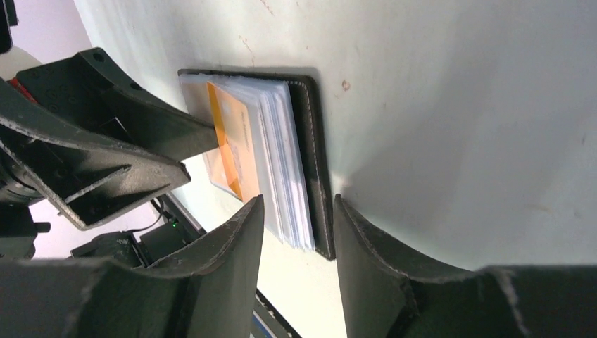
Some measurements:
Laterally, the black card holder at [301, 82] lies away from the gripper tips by 0.2 centimetres to the right.
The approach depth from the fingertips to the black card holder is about 3.0 centimetres.
